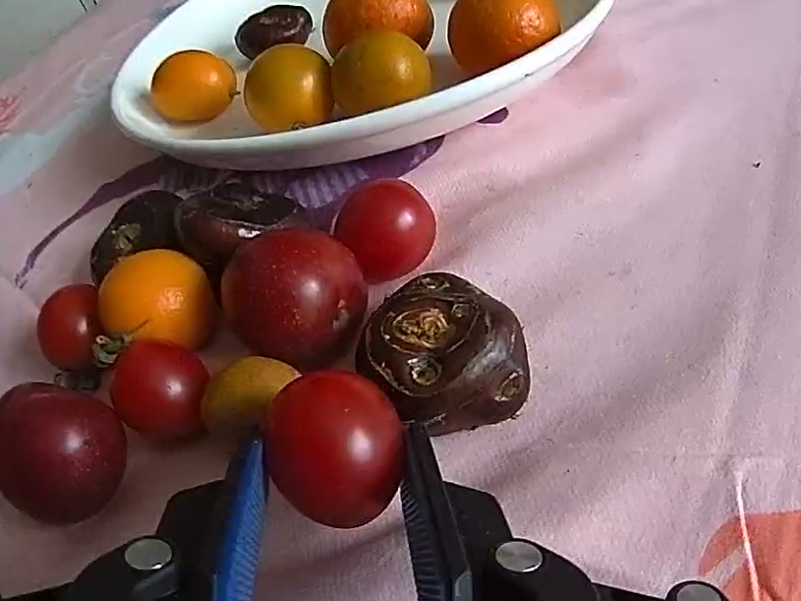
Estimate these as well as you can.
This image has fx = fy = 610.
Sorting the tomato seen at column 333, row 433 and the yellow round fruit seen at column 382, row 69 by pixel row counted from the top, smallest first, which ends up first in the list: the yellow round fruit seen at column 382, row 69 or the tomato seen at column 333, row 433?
the yellow round fruit

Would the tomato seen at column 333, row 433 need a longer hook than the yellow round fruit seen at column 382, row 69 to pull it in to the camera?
no

